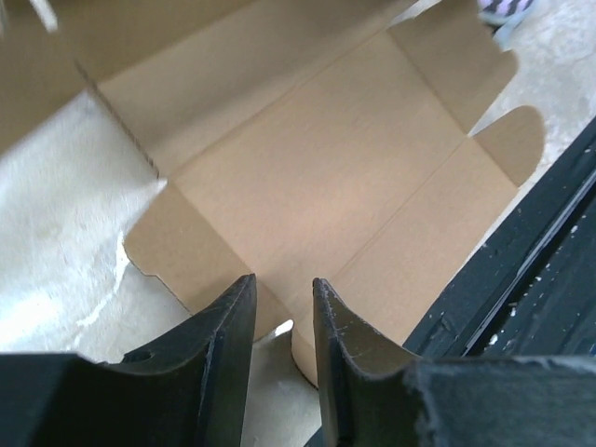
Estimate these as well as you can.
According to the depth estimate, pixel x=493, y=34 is 27 cm from the camera.
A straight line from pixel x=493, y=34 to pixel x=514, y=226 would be 15 cm long.
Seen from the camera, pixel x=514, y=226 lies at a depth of 24 cm.
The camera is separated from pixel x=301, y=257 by 18 cm.
